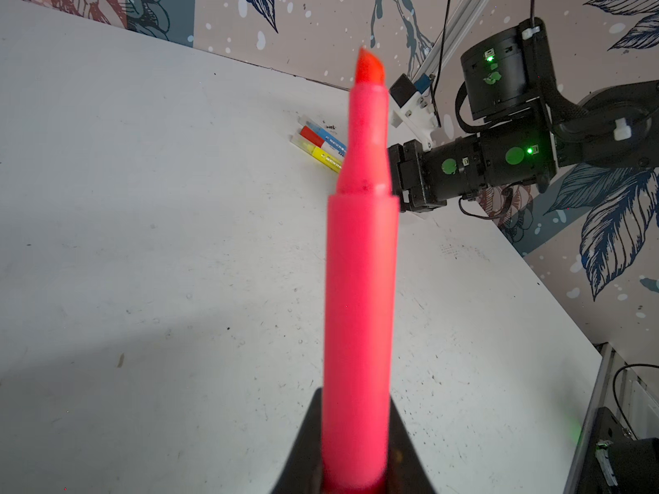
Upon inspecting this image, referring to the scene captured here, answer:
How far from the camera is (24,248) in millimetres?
206

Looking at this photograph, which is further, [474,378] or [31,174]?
[474,378]

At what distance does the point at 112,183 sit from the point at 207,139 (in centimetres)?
11.7

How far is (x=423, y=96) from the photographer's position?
327 mm

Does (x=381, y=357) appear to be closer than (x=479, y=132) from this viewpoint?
Yes

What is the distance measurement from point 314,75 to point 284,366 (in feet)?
1.945

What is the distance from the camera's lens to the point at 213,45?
1.608 feet

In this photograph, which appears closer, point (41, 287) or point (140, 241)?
point (41, 287)

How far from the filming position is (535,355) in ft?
1.309

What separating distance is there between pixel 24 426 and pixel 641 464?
538 mm

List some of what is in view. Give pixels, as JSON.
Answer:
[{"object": "neon pink-red pen", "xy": [360, 277]}]

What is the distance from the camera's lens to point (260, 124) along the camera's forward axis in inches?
16.17

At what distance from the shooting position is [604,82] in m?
0.471

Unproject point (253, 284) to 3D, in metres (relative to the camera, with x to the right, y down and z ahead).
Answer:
(-0.069, 0.032, 0.265)

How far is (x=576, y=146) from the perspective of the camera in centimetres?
21.1

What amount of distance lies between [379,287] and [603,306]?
73.1cm

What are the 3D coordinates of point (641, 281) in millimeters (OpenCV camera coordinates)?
(582, 60, 475)

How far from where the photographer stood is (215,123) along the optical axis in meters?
0.366
